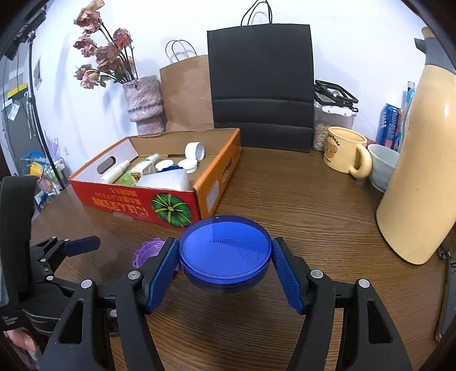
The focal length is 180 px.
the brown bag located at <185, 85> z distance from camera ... 0.443 meters.
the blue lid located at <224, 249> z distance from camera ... 0.111 meters.
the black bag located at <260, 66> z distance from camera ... 0.316 meters.
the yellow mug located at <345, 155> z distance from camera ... 0.285 meters.
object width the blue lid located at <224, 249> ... 0.061 meters.
